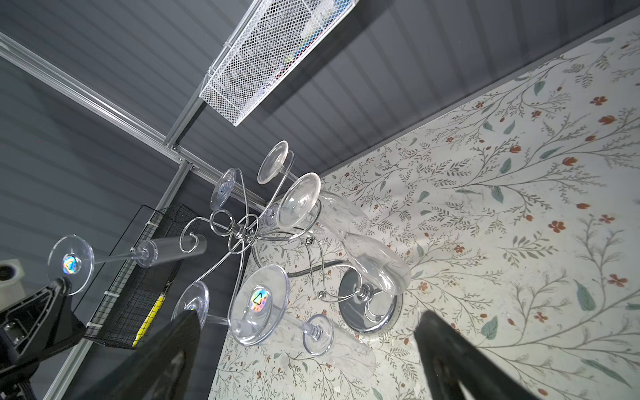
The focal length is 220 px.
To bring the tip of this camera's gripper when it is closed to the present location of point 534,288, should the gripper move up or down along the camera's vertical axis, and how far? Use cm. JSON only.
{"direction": "down", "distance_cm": 7.2}

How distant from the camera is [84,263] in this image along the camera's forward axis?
279mm

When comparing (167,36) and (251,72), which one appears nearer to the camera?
(251,72)

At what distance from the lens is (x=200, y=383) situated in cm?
75.2

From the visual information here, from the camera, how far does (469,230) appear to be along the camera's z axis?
40.5 cm

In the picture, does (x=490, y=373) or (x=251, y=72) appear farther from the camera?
(x=251, y=72)

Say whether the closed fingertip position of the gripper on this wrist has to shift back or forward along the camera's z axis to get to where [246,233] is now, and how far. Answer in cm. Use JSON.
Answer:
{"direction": "forward", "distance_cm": 21.0}

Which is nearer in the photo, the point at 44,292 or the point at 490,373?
the point at 490,373

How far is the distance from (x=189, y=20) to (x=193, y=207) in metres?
0.599

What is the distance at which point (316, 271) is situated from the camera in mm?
630

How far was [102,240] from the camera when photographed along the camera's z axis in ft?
2.232

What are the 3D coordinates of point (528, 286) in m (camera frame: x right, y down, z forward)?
(0.314, 0.122, 0.317)

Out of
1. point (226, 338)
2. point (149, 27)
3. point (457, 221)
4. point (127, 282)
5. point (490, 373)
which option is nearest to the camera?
point (490, 373)

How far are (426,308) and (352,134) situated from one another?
496 mm

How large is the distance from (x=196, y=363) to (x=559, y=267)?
96.2cm

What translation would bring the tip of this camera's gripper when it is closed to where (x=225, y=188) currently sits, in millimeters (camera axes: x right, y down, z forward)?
(-133, -60, 269)

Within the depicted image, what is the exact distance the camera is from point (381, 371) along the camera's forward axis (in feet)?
1.317

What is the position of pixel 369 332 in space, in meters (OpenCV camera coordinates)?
(0.119, 0.249, 0.433)

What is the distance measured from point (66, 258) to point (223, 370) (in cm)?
62.7

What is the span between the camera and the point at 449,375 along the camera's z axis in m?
0.077

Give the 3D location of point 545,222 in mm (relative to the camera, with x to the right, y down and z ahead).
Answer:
(358, 38, 336)

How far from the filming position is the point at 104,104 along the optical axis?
29.91 inches

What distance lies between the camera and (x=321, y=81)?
23.45 inches

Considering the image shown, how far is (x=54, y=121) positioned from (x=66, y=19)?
0.285 metres

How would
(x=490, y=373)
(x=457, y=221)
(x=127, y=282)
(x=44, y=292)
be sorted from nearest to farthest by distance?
(x=490, y=373)
(x=44, y=292)
(x=457, y=221)
(x=127, y=282)

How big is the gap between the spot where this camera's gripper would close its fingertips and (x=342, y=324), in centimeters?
46.5

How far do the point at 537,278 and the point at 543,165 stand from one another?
17.9cm
